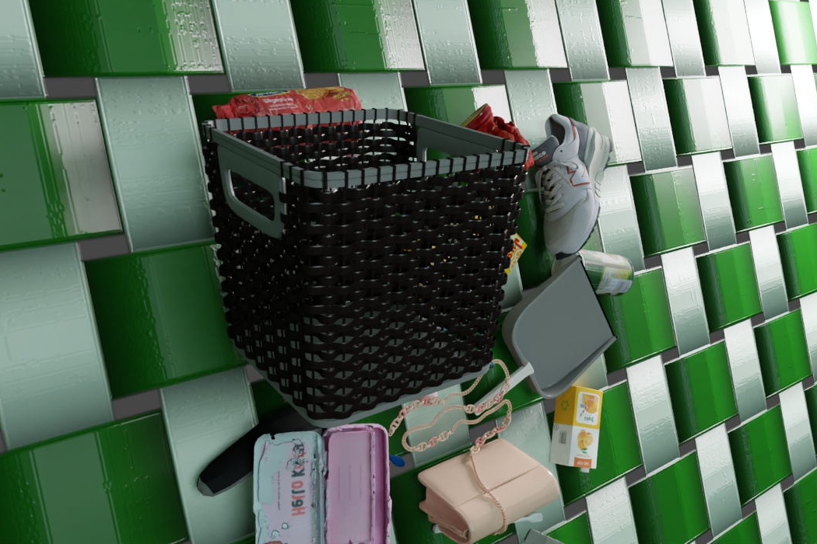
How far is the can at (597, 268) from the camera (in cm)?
110.6
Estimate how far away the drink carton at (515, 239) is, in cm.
100.6
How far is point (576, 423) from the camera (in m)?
1.055
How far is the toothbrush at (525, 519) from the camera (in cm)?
98.4
